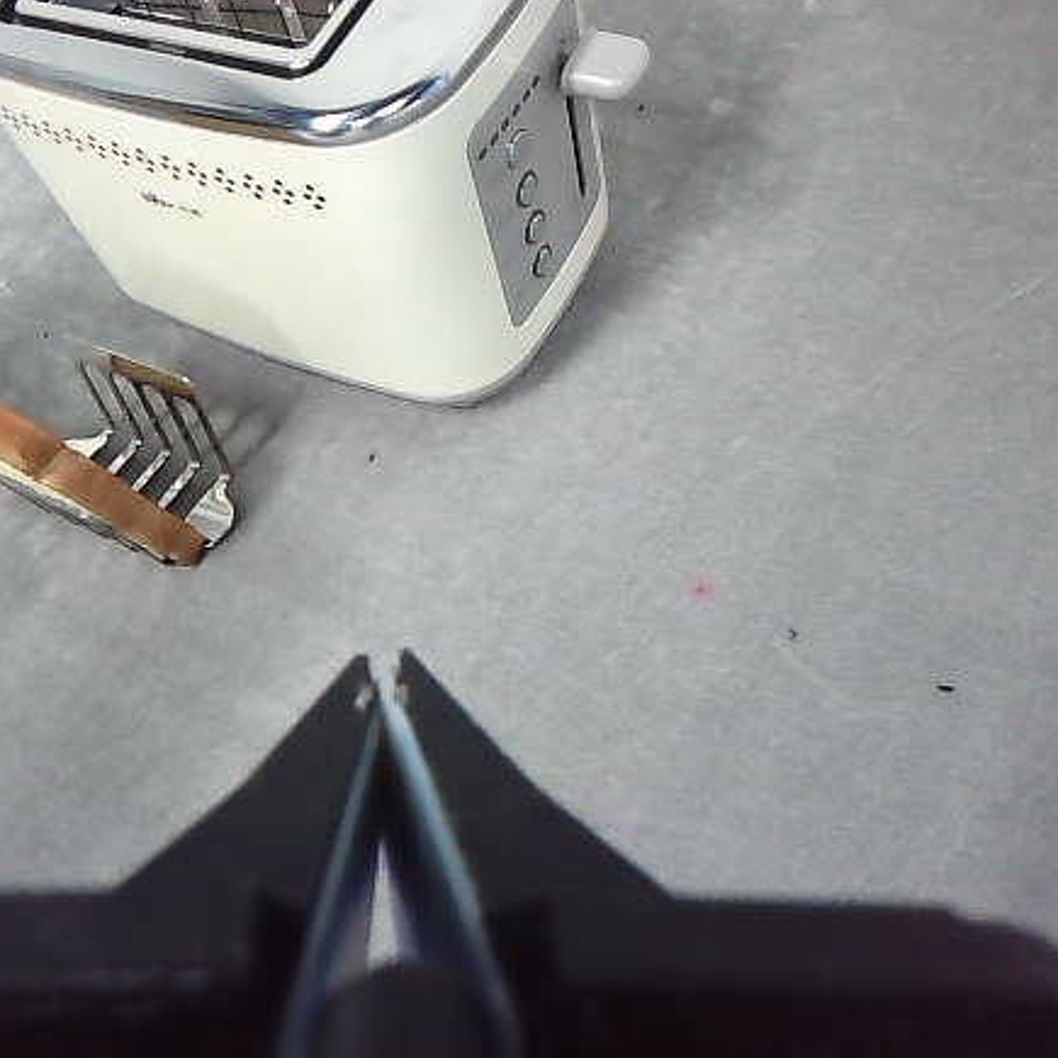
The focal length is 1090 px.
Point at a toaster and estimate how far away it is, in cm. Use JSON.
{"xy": [302, 108], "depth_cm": 36.0}
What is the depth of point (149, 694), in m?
0.472
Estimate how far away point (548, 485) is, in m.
0.471
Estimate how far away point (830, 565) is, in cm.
42.1
